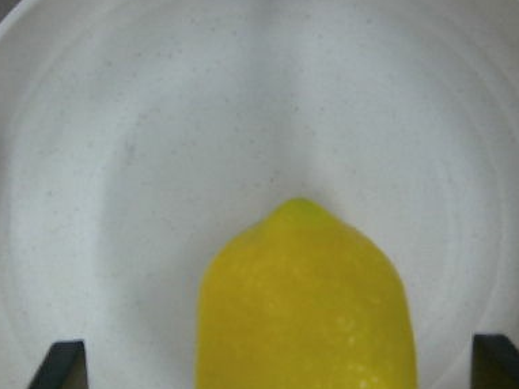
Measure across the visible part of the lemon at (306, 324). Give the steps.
Real size ~ 5.3 cm
Edge pixels: (197, 324), (409, 324)
Size in the image = 409 - 197 = 212 px
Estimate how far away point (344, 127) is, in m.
0.190
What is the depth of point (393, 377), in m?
0.144
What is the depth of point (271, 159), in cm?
19.3
